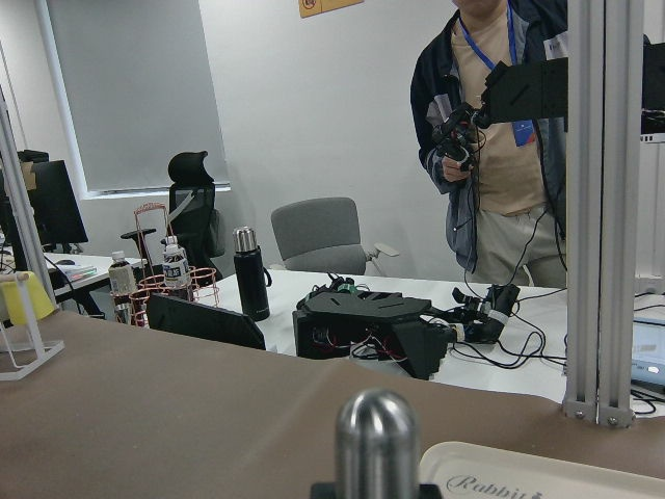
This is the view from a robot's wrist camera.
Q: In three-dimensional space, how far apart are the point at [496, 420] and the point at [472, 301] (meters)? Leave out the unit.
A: 0.459
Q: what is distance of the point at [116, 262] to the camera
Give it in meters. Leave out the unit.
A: 1.260
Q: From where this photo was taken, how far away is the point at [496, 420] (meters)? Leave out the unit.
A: 0.570
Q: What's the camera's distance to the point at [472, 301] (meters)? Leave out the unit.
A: 1.009
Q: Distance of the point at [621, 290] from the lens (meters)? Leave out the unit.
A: 0.491
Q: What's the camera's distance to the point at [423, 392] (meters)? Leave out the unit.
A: 0.650
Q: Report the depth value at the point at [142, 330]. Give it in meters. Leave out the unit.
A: 1.002
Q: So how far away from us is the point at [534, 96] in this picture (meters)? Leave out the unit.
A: 1.034
